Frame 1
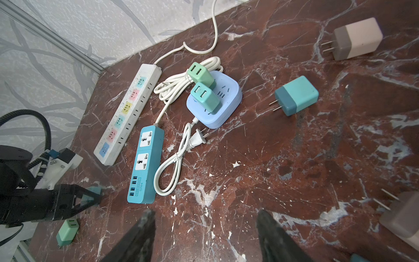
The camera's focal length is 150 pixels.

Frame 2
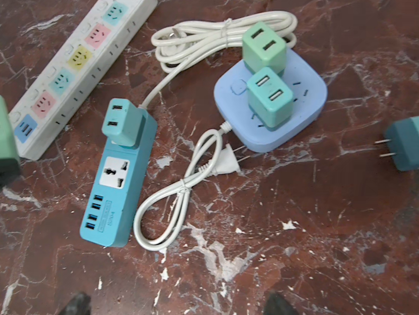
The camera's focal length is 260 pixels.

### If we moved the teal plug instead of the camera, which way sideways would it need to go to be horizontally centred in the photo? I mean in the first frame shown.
left

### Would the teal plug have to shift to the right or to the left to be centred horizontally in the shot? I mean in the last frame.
right

